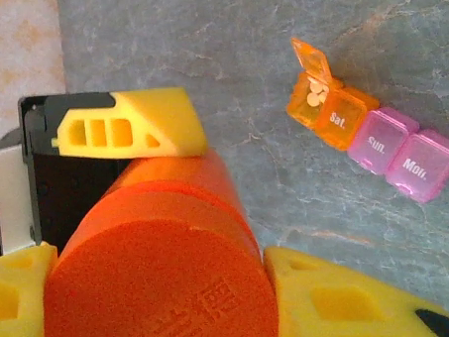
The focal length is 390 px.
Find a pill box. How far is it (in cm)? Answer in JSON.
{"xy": [386, 128], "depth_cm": 24.9}
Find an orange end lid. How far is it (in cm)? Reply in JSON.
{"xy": [159, 277], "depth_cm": 7.2}
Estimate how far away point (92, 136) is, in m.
0.154
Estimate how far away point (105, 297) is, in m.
0.071
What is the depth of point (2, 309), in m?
0.065
